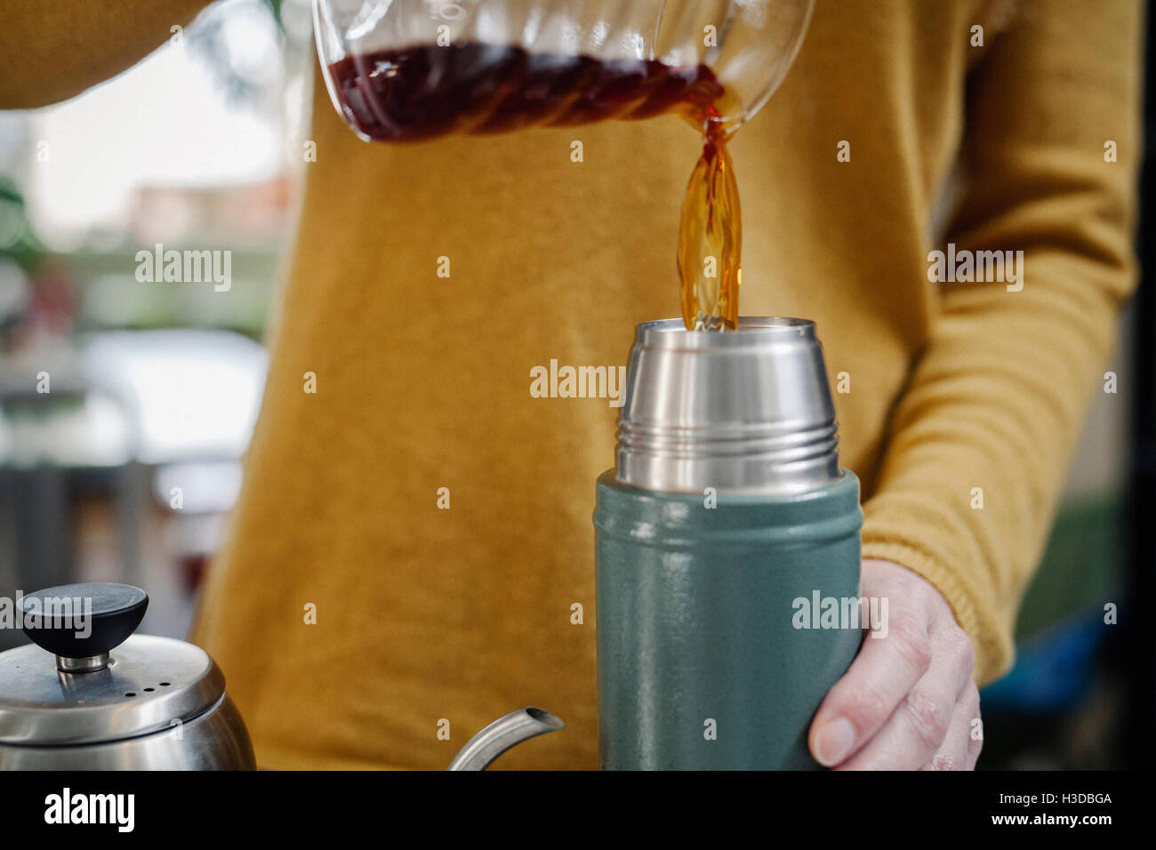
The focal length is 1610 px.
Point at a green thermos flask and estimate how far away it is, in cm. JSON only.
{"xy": [723, 550], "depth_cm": 54.3}
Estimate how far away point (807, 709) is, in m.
0.562
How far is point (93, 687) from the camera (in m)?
0.560
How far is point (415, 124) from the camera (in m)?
0.611
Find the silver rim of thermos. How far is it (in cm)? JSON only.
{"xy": [727, 410], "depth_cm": 54.2}
